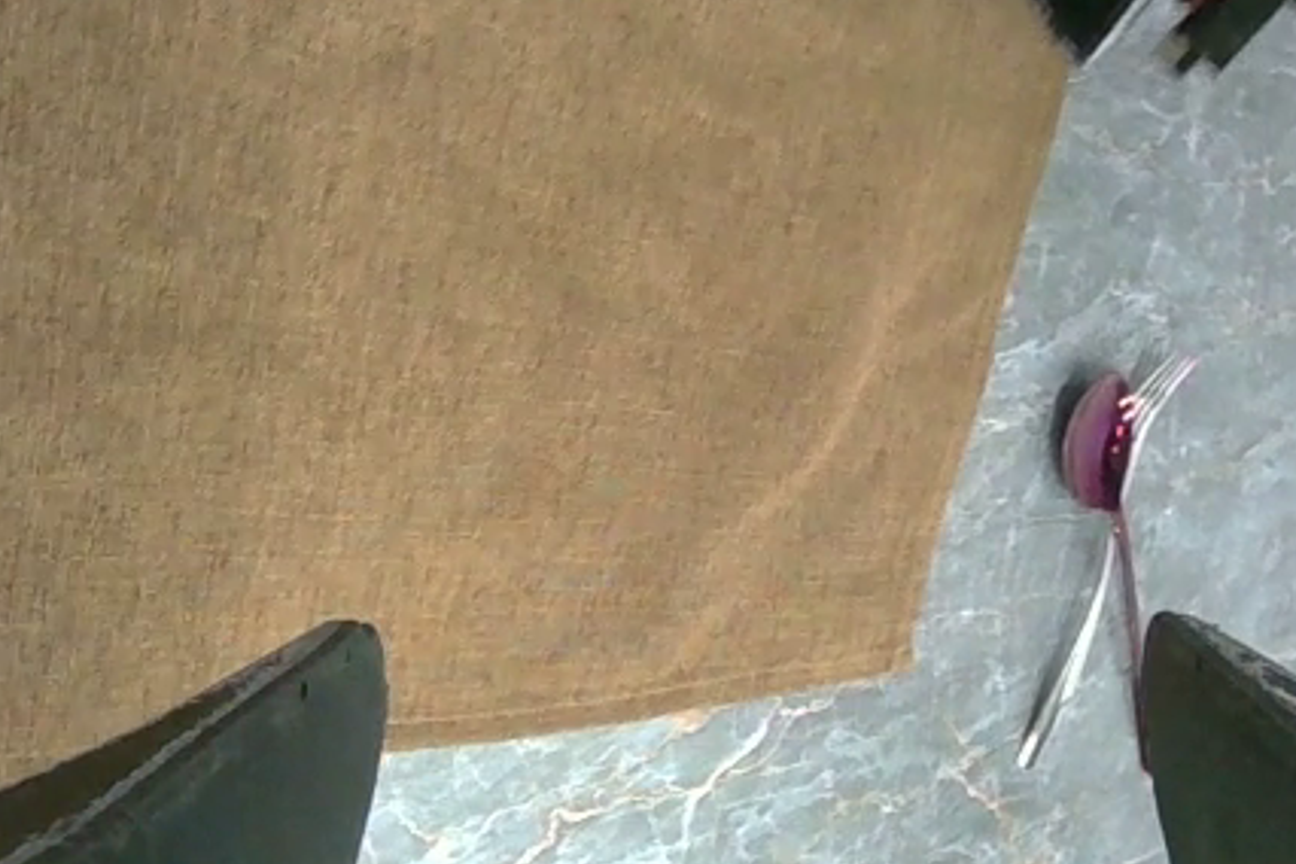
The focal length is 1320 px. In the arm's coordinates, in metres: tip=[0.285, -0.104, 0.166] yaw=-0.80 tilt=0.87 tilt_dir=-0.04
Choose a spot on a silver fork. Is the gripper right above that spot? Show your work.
Silver fork: at (1151, 397)
Going straight down, the gripper lands at: (249, 373)
Offset right in the picture: about 0.326 m
Offset up in the picture: about -0.067 m
Picture right, in the arm's axes = (cos(yaw), sin(yaw)) = (cos(-0.80), sin(-0.80)) = (0.697, -0.717)
Picture up, in the arm's axes = (-sin(yaw), cos(yaw)) = (0.717, 0.697)
Move = offset right * picture right + offset up * picture up = 0.326 * (0.697, -0.717) + (-0.067) * (0.717, 0.697) = (0.179, -0.280) m
New position = tip + move = (0.285, -0.104) + (0.179, -0.280) = (0.464, -0.384) m
Distance to move = sqrt(0.179^2 + (-0.280)^2) = 0.332 m
Lined up (within 0.02 m)? 0.332 >= 0.02, so no
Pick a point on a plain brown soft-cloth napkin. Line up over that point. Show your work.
Plain brown soft-cloth napkin: at (244, 177)
Going straight down, the gripper lands at: (249, 373)
Offset right in the picture: about 0.004 m
Offset up in the picture: about 0.038 m
Picture right, in the arm's axes = (cos(yaw), sin(yaw)) = (cos(-0.80), sin(-0.80)) = (0.697, -0.717)
Picture up, in the arm's axes = (-sin(yaw), cos(yaw)) = (0.717, 0.697)
Move = offset right * picture right + offset up * picture up = 0.004 * (0.697, -0.717) + 0.038 * (0.717, 0.697) = (0.030, 0.024) m
New position = tip + move = (0.285, -0.104) + (0.030, 0.024) = (0.315, -0.080) m
Distance to move = sqrt(0.030^2 + 0.024^2) = 0.038 m
Already lined up (within 0.02 m)? 0.038 >= 0.02, so no
